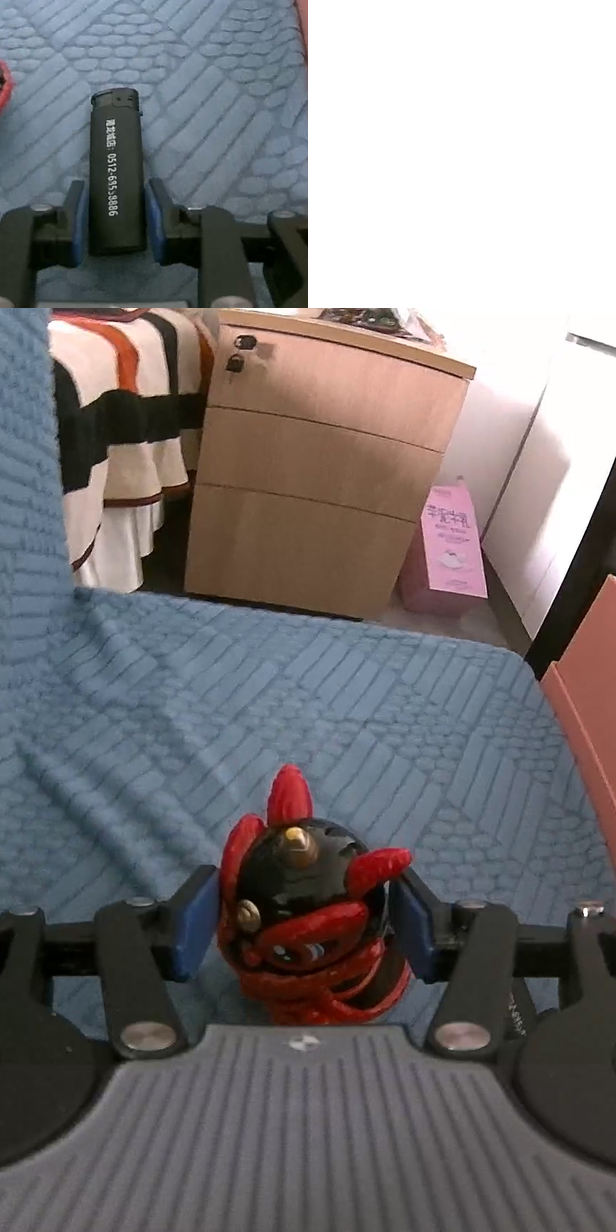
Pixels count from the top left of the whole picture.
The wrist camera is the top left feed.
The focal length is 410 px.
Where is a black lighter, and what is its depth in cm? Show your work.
Pixel: (114, 170)
Opposite edges: (89, 172), (143, 170)
Size in pixels = sqrt((143 - 89)^2 + (172 - 170)^2) = 54 px
Real size ≈ 2.0 cm
Depth = focal length * real size / size in pixels = 410 * 2.0 / 54 = 15.2 cm
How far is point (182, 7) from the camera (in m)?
0.25
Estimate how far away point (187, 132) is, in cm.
19.8
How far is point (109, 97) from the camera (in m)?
0.19
